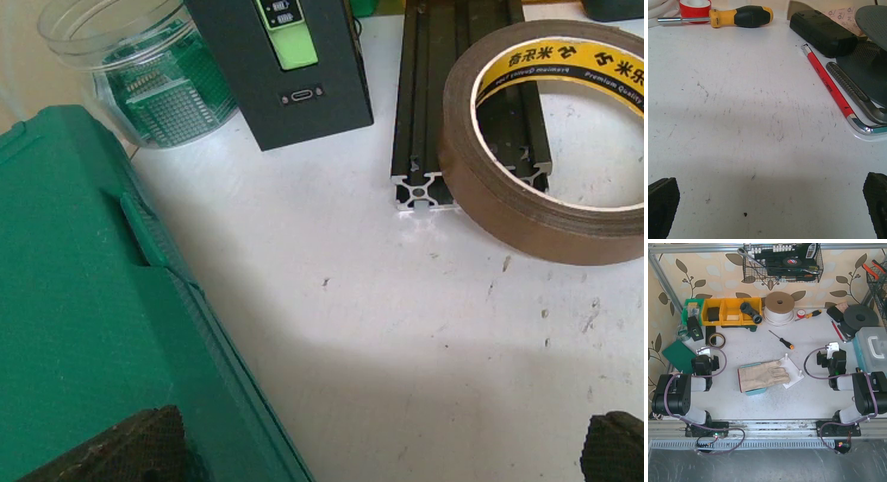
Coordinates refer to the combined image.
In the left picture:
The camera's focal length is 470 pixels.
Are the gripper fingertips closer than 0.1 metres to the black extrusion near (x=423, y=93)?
Nope
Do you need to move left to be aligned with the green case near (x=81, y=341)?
Yep
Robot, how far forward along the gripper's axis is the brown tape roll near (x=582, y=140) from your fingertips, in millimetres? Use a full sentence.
In the gripper's forward direction, the gap from the tips to the brown tape roll near (x=582, y=140) measures 129 millimetres.
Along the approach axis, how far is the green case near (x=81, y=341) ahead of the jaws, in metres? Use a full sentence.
The fingertips would draw even with the green case near (x=81, y=341) after a forward move of 0.038 metres.
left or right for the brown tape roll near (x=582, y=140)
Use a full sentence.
To line up with the brown tape roll near (x=582, y=140), the gripper must shift right.
